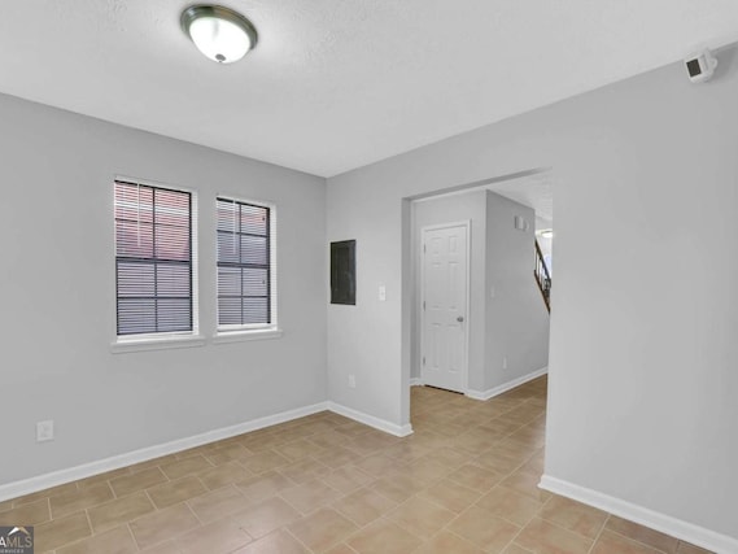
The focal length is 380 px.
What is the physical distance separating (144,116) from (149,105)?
0.21 metres

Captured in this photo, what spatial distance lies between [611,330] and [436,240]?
2.99m

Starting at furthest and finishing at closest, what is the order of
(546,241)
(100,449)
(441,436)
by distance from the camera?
1. (546,241)
2. (441,436)
3. (100,449)

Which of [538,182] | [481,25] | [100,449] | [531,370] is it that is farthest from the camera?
[531,370]

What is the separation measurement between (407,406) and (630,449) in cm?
181

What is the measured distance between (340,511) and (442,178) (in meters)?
2.55

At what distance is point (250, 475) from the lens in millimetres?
2740

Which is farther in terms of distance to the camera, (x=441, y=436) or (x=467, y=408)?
(x=467, y=408)

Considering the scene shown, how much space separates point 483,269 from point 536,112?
228 cm

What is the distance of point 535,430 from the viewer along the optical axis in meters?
3.63

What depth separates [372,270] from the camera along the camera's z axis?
12.3 feet

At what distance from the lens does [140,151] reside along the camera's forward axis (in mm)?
2947

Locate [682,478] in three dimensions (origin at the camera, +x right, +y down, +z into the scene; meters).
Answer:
(1.71, 1.09, 2.06)

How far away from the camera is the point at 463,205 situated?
4.82 m

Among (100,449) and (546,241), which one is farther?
(546,241)

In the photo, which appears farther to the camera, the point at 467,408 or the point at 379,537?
the point at 467,408

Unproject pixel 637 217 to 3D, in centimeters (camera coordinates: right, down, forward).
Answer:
(157, -35, 221)

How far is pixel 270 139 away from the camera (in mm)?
3129

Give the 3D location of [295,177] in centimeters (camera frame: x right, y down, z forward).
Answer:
(-78, -105, 394)

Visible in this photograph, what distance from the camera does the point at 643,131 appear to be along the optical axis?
2.19 meters

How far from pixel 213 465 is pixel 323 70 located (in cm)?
289

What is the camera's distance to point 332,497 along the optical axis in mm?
2463

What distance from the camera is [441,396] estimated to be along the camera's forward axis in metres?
4.75
